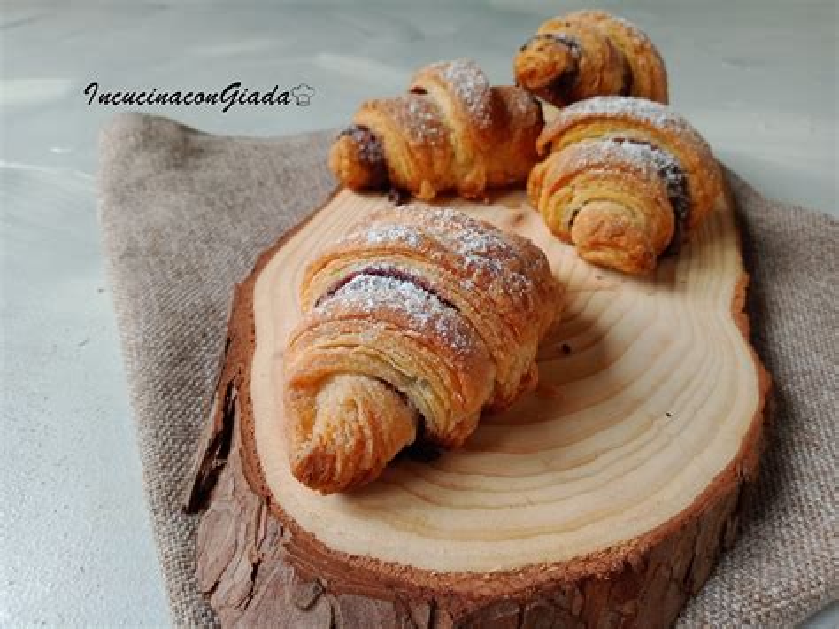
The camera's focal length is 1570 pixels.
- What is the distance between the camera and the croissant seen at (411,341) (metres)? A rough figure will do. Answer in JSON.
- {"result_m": 0.44}
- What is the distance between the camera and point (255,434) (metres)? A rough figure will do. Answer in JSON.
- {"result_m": 0.45}
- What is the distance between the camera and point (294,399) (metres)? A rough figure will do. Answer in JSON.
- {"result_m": 0.44}
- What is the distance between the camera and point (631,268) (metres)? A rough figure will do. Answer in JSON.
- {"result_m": 0.54}
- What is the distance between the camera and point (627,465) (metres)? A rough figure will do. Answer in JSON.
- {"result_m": 0.45}
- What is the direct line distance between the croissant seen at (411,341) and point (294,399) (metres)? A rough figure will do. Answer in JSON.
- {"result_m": 0.04}
